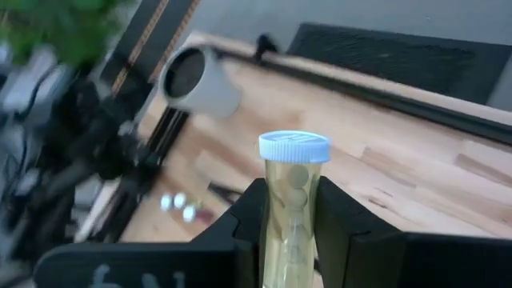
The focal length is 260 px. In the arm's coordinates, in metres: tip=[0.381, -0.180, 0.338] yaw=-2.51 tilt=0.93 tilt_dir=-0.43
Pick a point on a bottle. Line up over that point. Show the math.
Bottle: at (294, 203)
Where the gripper would land: (282, 189)
Gap right in the picture ≈ 0.011 m
Gap up in the picture ≈ -0.009 m
Picture right, in the arm's axes = (cos(yaw), sin(yaw)) = (cos(-2.51), sin(-2.51)) = (-0.807, -0.590)
Picture up, in the arm's axes = (-sin(yaw), cos(yaw)) = (0.590, -0.807)
Move = gap right × picture right + gap up × picture up = 0.011 × (-0.807, -0.590) + (-0.009) × (0.590, -0.807) = (-0.014, 0.001) m
New position = tip + move = (0.381, -0.180) + (-0.014, 0.001) = (0.367, -0.179) m
Length of the move = √((-0.014)² + 0.001²) = 0.014 m
Lined up to begin with (within 0.02 m)? 0.014 < 0.02, so yes
